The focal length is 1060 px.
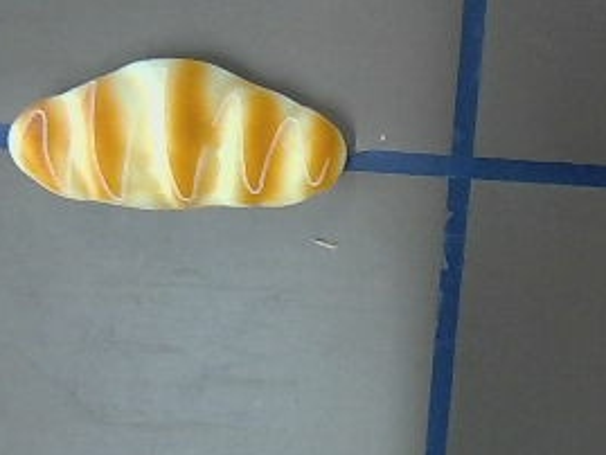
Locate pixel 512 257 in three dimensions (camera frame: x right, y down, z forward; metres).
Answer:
(0.094, 0.013, 0.471)

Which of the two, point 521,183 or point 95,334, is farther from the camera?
point 95,334

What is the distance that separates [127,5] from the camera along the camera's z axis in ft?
1.537

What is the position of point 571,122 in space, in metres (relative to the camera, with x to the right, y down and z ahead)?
(0.117, -0.047, 0.458)

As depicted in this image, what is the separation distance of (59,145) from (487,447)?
231mm

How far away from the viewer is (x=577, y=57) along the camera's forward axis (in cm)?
45.3

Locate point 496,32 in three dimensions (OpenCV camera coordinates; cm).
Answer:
(8.3, -8.3, 45.5)

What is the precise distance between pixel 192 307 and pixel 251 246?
0.128ft

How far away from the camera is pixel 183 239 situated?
48.4cm

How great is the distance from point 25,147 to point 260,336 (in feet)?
0.415

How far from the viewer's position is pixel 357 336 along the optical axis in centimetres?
48.4

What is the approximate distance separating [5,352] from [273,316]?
122 millimetres

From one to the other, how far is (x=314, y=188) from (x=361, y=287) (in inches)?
2.18

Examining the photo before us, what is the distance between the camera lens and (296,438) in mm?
495

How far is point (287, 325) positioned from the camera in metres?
0.486

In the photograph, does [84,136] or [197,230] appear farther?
[197,230]

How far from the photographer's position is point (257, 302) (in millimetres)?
486

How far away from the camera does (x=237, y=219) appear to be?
48.0cm

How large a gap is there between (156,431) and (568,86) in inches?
9.66

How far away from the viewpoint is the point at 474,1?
45.4 cm
